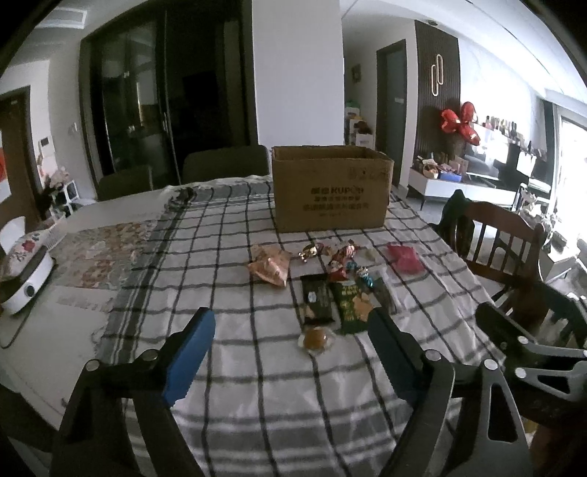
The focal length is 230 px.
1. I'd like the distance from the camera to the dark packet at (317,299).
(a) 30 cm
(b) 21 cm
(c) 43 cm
(a)
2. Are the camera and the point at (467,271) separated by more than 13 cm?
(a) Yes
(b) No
(a)
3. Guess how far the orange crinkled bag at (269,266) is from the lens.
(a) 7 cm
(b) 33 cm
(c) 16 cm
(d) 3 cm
(b)
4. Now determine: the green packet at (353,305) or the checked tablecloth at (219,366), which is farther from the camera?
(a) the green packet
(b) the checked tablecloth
(a)
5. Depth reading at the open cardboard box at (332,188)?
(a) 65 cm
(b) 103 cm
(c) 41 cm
(c)
